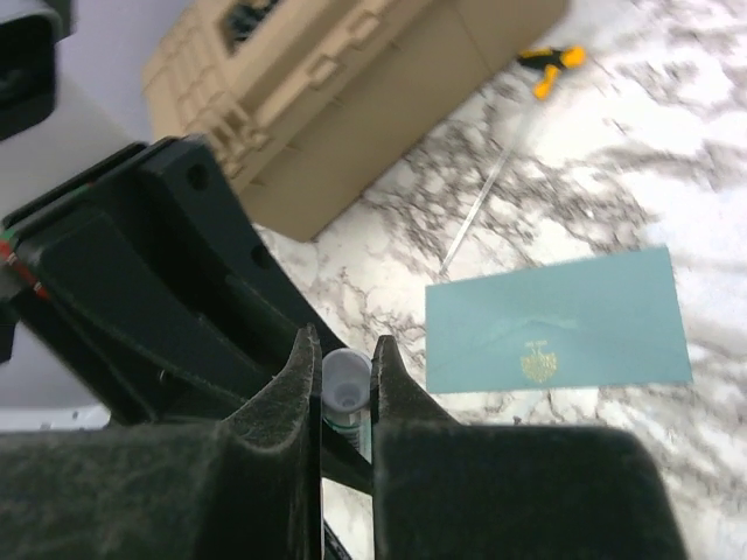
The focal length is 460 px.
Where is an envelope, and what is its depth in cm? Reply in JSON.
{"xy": [592, 321], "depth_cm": 38.4}
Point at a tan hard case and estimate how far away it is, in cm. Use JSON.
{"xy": [307, 110], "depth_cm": 41.6}
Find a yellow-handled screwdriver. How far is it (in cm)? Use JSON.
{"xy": [551, 61], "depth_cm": 45.5}
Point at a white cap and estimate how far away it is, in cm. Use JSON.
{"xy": [346, 368], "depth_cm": 13.3}
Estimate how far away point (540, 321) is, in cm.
40.7
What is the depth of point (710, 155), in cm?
37.0
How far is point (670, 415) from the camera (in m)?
0.336
